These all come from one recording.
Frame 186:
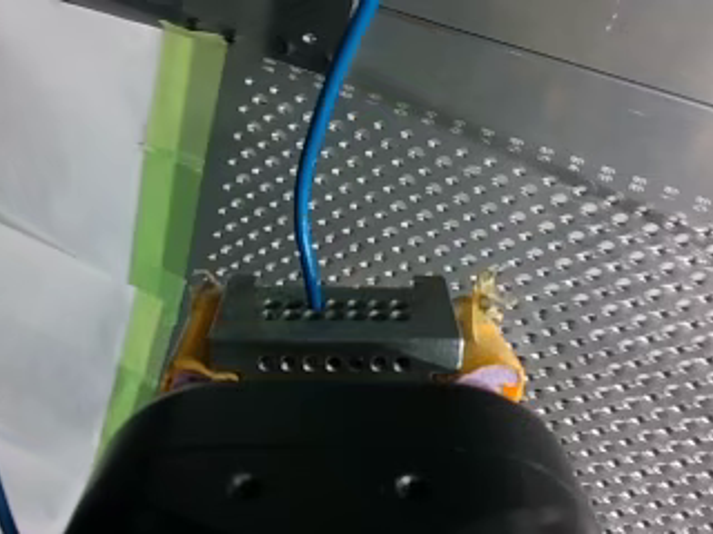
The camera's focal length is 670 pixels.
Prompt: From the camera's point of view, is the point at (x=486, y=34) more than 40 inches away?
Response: No

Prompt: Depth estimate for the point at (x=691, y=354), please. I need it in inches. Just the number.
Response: 18.1

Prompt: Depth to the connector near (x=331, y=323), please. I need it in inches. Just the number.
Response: 4.4

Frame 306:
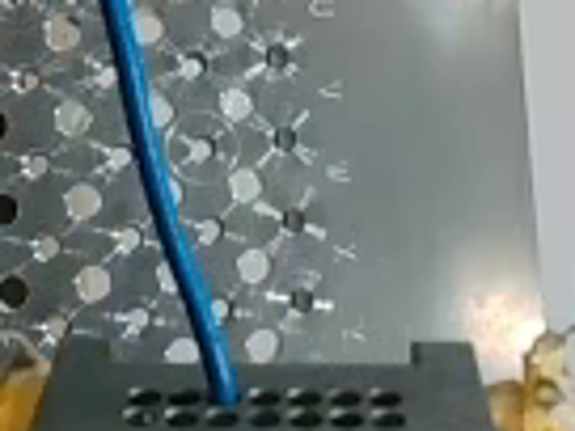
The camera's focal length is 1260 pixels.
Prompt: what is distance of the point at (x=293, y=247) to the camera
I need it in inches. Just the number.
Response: 12.7

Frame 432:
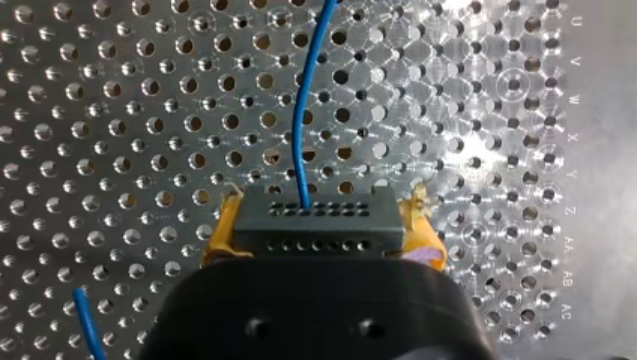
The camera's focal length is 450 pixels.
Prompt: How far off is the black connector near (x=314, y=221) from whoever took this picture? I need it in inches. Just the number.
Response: 4.4

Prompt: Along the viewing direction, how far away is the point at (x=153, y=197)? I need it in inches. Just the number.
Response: 9.9

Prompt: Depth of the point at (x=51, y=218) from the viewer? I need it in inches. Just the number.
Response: 10.0

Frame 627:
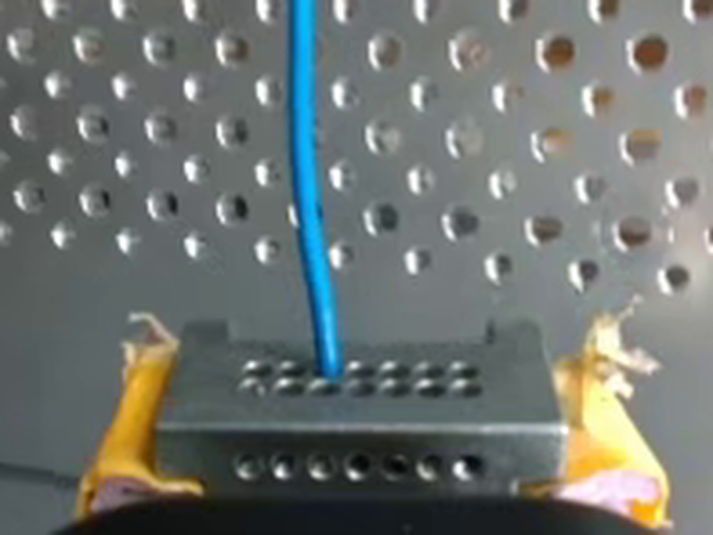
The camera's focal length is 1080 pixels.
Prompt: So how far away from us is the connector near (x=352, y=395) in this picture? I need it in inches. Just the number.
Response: 4.6

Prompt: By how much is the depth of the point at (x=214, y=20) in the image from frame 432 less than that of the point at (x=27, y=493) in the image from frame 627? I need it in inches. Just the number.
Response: 2.9

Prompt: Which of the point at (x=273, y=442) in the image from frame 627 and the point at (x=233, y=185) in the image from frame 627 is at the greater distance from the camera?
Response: point at (x=233, y=185) in the image from frame 627

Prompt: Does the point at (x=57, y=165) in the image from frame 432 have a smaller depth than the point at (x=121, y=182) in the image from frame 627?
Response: Yes

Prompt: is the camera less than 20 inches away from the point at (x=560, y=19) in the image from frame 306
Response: Yes

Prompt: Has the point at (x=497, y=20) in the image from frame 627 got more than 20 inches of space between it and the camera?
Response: No

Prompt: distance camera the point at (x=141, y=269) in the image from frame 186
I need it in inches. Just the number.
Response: 22.0

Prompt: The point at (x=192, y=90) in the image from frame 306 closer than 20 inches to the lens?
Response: Yes

